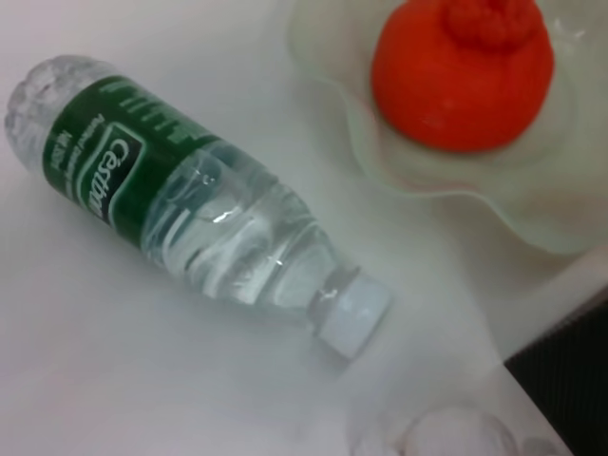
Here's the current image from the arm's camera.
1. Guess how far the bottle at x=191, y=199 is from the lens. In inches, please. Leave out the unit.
8.7
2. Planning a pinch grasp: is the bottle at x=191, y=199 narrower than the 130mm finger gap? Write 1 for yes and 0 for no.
1
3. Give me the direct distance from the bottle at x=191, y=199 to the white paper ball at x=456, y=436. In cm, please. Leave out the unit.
14.6
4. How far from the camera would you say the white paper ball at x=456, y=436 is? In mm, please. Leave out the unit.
242
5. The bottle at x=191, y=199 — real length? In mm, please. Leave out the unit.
178
